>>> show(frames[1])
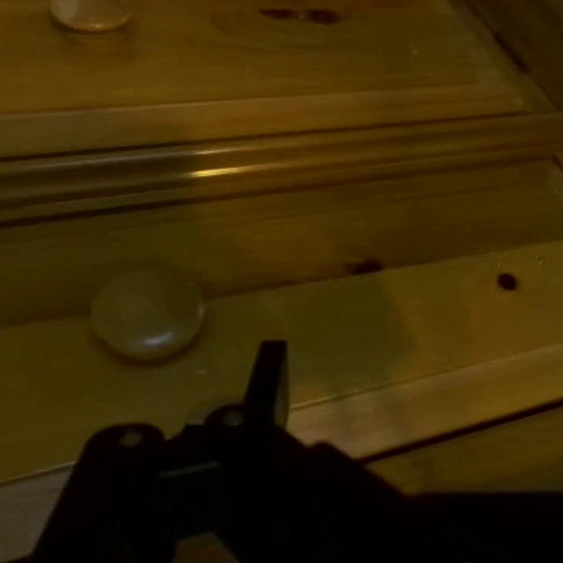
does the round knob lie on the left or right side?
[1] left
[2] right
1
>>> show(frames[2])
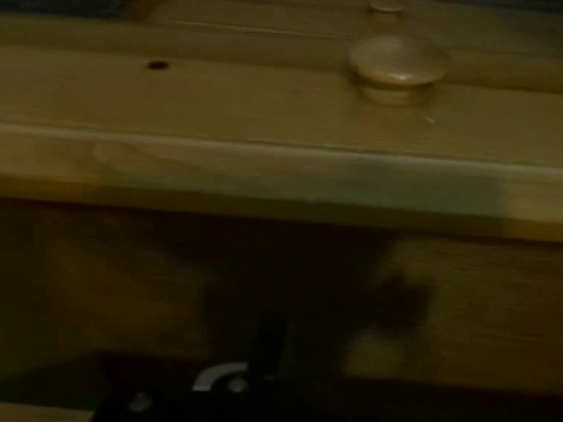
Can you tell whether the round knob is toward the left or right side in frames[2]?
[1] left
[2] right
2
